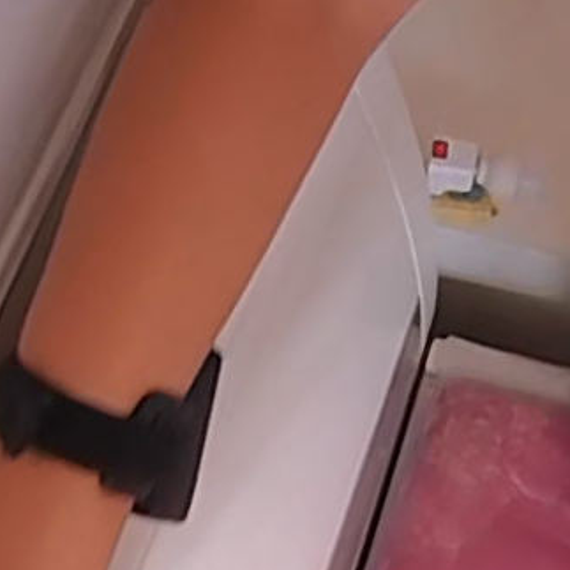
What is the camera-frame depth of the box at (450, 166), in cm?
100.3
